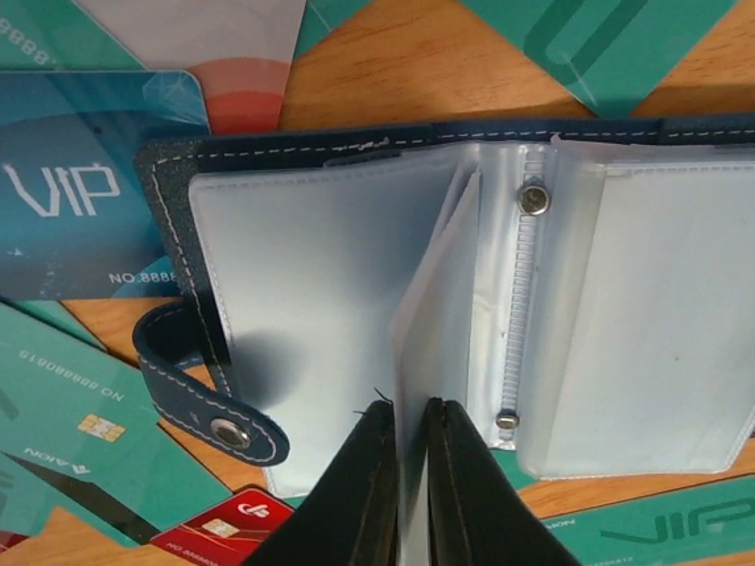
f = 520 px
Query: Relative to the red card at (223,533), is steering to the left a move toward or away from it?
Result: toward
Query: From which side should air be blown at the blue VIP card at (77,235) to move it toward the photo's middle, right or left?
Result: left
Query: If this scene were split into depth-ordered layers for compositing, would the layer for the blue VIP card at (77,235) sit above the layer for the red card at (223,533)?
Result: yes
